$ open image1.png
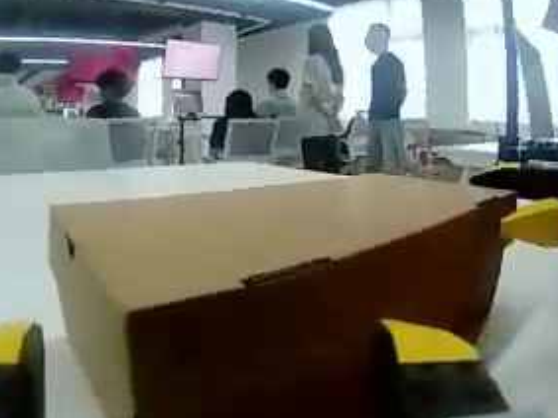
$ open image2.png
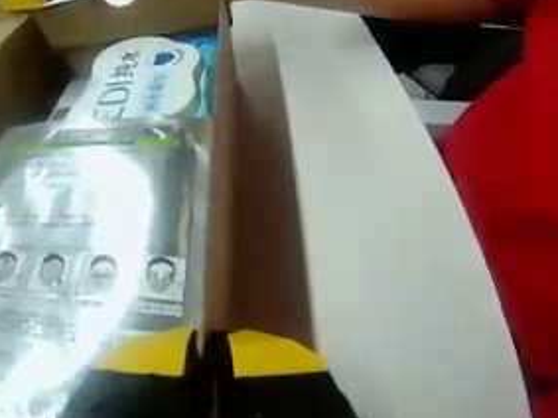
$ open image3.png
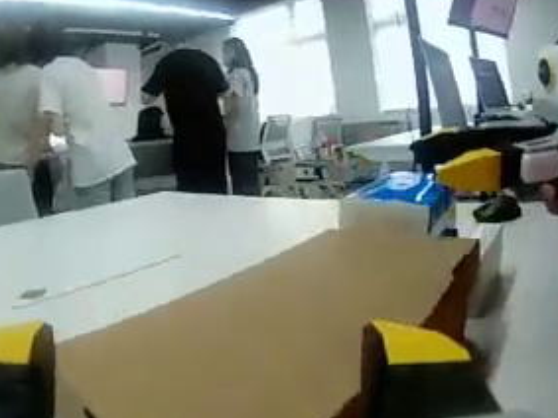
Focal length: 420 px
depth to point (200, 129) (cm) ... 257
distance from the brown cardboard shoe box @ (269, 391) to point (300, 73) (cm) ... 534
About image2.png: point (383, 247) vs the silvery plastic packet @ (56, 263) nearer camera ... silvery plastic packet @ (56, 263)
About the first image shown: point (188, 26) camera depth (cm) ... 500
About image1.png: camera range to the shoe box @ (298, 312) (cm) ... 15
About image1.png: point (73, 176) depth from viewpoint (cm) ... 95
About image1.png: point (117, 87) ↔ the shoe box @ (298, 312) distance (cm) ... 286
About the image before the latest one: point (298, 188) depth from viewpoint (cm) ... 24
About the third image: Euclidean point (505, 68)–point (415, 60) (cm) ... 361
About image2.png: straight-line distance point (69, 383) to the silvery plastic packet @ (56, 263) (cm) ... 5
